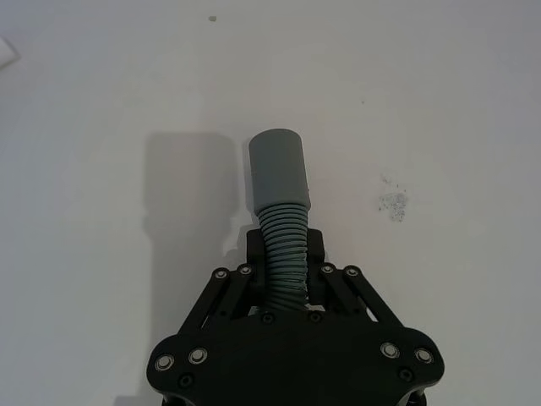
How far does the spot at pixel [54, 353] lie from the point of view of this shot?
=> about 0.171 m
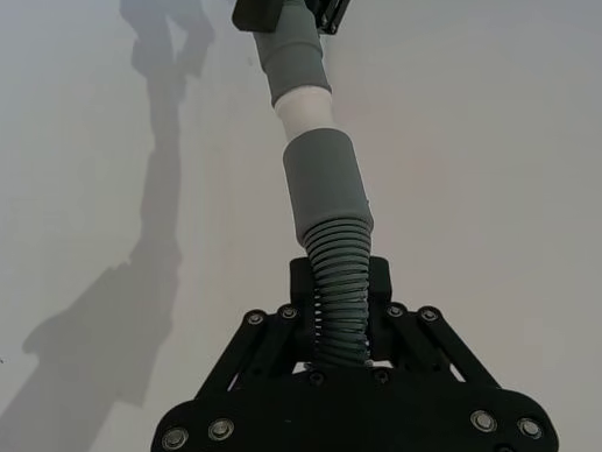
How far does the spot at pixel [352, 298] lie from the point of view of this shot?
=> about 0.160 m
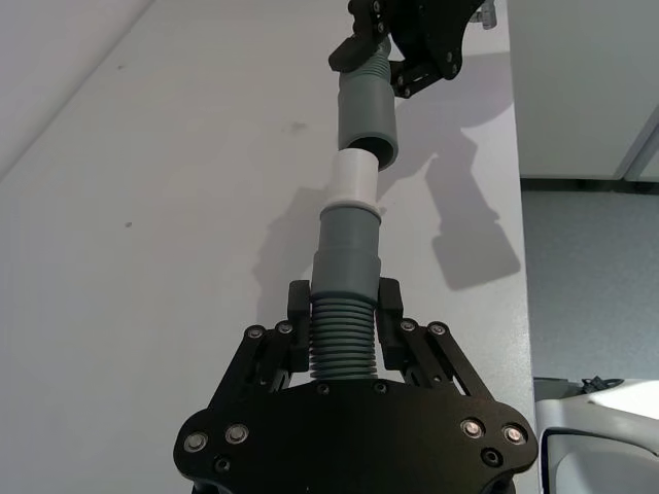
How far does the spot at pixel [609, 140] lie from the point of view of this shot?
=> about 1.247 m
